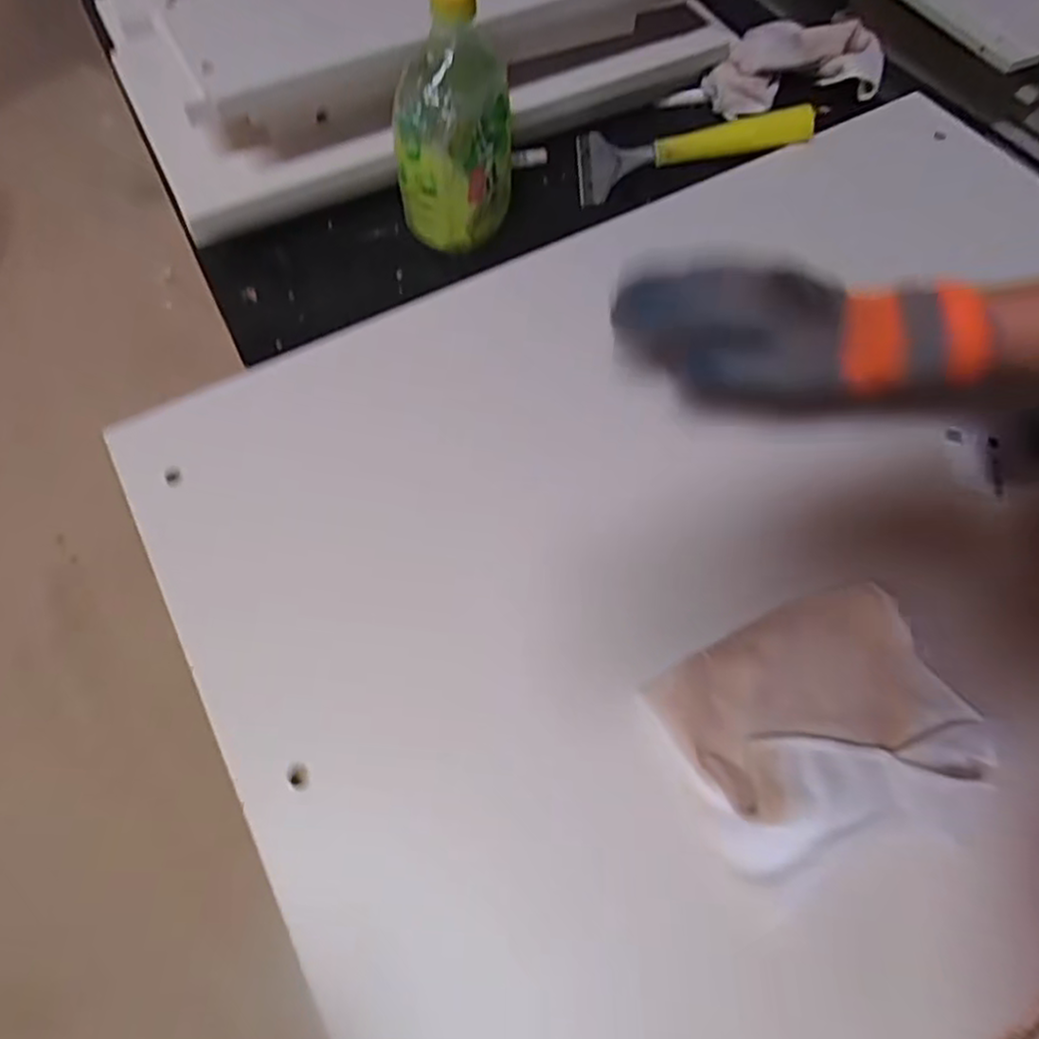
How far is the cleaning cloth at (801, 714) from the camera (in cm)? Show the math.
Edge pixels: (717, 847), (980, 712)
Physical size ~ 16.3 cm
Size in the image = sqrt((980 - 717)**2 + (847 - 712)**2) = 296 px
Focal length ~ 700 px
Distance = focal length * physical size / size in the image = 700 * 16.3 / 296 = 38.5 cm
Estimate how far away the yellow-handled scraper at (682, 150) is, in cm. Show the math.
Edge pixels: (576, 165), (814, 134)
Physical size ~ 22.1 cm
Size in the image = sqrt((814 - 576)**2 + (165 - 134)**2) = 240 px
Distance = focal length * physical size / size in the image = 700 * 22.1 / 240 = 64.5 cm
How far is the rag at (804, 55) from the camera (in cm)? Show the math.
Edge pixels: (702, 79), (884, 54)
Physical size ~ 18.0 cm
Size in the image = sqrt((884 - 702)**2 + (79 - 54)**2) = 184 px
Distance = focal length * physical size / size in the image = 700 * 18.0 / 184 = 68.5 cm
